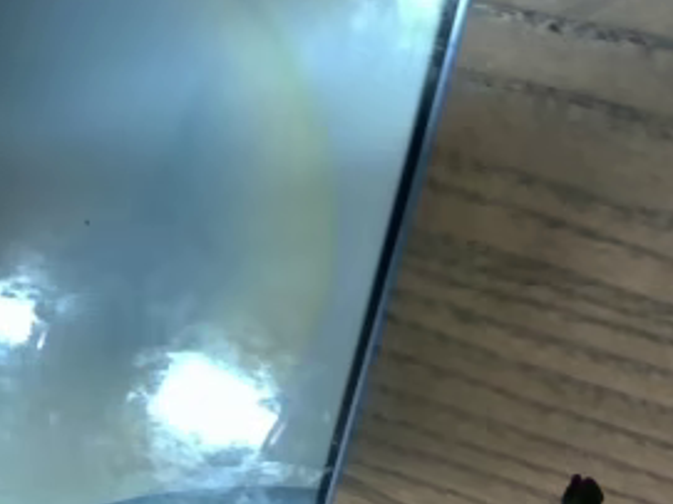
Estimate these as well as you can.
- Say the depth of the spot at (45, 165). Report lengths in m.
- Around 0.092 m.
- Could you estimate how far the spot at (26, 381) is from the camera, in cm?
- Around 10.7 cm.
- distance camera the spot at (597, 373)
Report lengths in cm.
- Around 12.8 cm.
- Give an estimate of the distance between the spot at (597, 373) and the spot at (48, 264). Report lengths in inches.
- Around 3.2 in.
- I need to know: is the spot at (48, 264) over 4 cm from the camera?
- Yep.
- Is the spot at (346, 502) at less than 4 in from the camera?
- Nope.
